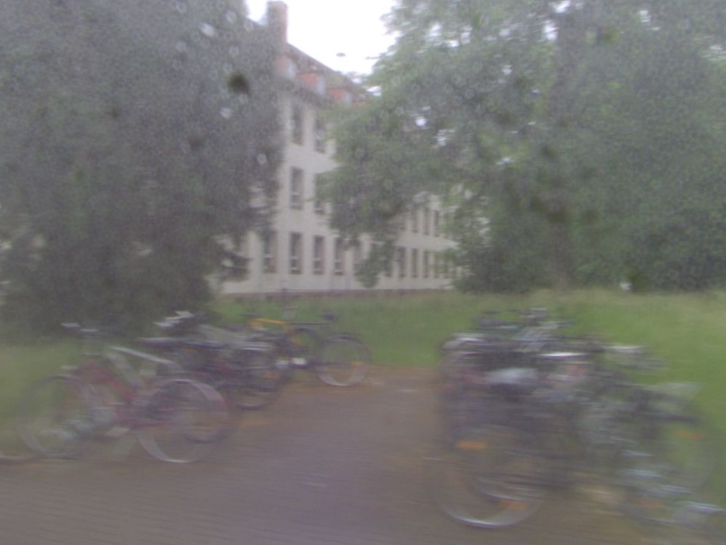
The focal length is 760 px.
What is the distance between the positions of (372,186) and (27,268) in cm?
1672

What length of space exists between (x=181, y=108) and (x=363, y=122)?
14.1m

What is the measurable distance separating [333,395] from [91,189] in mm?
4875

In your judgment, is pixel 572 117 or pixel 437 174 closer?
pixel 437 174

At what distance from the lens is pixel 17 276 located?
14.9 meters

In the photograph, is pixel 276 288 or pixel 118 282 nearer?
pixel 118 282

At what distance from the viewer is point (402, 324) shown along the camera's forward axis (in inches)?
756

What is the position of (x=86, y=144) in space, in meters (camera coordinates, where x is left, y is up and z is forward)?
(4.13, 1.83, 11.17)

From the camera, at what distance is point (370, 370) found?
500 inches

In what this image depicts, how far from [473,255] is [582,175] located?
495 inches

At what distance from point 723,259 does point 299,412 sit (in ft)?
106

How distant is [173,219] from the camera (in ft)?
43.9

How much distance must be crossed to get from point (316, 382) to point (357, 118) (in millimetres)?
16952

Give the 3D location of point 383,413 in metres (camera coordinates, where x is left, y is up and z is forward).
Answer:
(-0.23, -1.55, 8.78)

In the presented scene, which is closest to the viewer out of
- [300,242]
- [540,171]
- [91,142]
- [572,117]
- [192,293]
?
[91,142]

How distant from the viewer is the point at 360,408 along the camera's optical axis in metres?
9.08

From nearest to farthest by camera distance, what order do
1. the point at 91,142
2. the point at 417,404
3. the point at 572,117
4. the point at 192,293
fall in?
the point at 417,404
the point at 91,142
the point at 192,293
the point at 572,117

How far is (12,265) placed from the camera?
14189 millimetres

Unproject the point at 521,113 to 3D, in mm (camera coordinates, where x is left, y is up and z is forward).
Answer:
(-5599, 5425, 27405)

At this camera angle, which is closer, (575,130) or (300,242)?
(575,130)

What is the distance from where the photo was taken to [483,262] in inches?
1425

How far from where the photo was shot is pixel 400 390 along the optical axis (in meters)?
10.5

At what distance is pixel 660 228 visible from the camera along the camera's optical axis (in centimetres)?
4192
